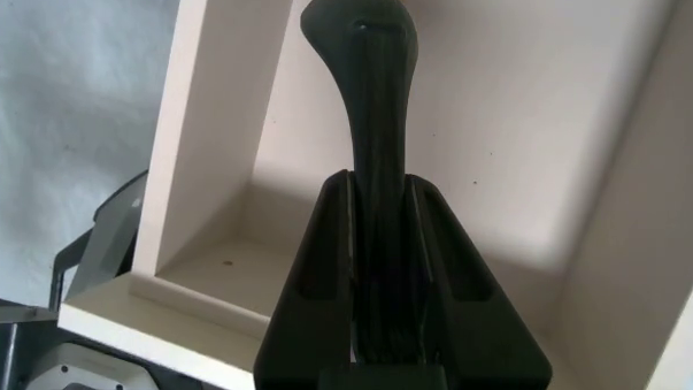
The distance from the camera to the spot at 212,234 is 33.5 cm.
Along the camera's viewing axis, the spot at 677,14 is 28.7 cm out.
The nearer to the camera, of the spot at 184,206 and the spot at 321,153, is the spot at 184,206.
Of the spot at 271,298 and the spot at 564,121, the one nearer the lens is the spot at 271,298.
